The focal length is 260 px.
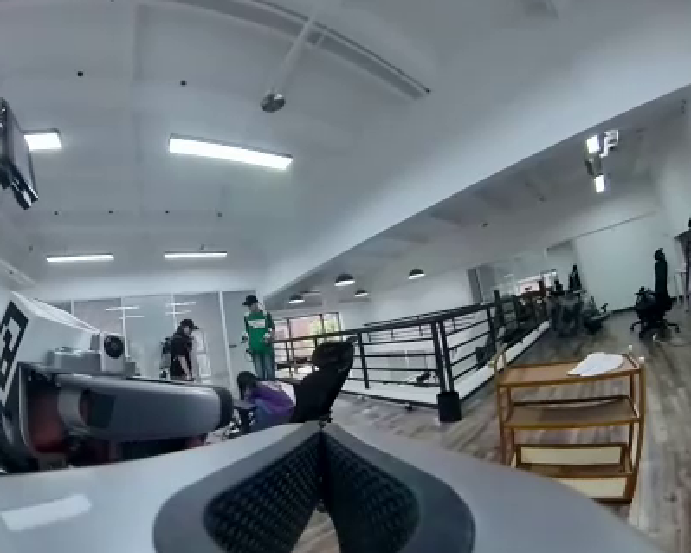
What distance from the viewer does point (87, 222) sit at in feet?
11.598

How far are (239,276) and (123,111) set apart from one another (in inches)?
165.98

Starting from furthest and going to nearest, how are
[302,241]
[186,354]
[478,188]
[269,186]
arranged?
[302,241] → [269,186] → [186,354] → [478,188]

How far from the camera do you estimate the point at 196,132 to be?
2.761 metres

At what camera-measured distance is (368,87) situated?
8.774 ft

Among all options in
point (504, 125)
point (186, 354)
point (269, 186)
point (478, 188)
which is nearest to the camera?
point (504, 125)

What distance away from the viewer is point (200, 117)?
8.389 ft

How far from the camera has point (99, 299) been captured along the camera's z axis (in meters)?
4.031

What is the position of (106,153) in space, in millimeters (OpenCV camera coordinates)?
(-3110, -1700, 2486)

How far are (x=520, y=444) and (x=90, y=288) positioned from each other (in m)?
6.899

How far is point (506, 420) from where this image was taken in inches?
43.87

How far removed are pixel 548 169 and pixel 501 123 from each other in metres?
3.905

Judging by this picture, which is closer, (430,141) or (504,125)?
(504,125)

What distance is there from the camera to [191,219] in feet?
15.500

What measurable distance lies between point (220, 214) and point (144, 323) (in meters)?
2.828

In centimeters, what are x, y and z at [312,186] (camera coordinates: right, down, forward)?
(-57.1, -161.1, 450.2)

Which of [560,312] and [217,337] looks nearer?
[560,312]

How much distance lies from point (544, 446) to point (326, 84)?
3.639m

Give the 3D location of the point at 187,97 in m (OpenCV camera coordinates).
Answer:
(-1.672, -1.986, 2.259)

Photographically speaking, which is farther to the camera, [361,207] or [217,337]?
[217,337]

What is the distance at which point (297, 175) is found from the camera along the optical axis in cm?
412.5

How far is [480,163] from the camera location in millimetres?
2272

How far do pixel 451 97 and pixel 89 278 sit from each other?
687.6cm
